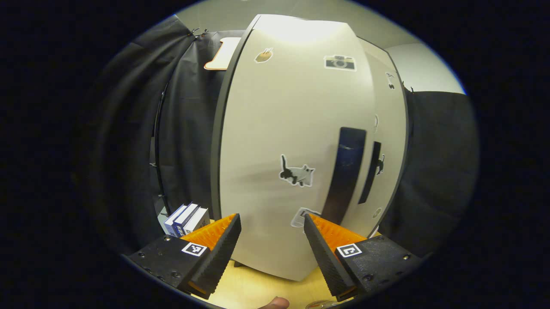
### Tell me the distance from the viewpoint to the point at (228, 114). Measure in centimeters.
Roughly 24.0 centimeters.

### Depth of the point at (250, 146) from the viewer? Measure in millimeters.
Roughly 246 millimeters.

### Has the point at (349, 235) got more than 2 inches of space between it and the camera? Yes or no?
Yes.

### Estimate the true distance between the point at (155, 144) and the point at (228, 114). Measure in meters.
Roughly 0.549 meters.

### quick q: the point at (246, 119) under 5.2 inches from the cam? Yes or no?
No.

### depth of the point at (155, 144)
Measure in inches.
Roughly 19.1 inches.

